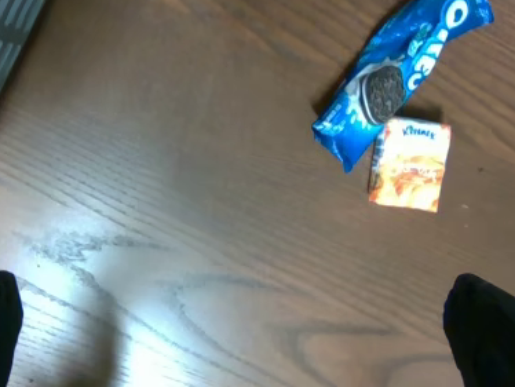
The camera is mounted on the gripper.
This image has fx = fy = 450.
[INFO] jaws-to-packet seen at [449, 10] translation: Right: 167 millimetres, then up: 12 millimetres, then forward: 277 millimetres
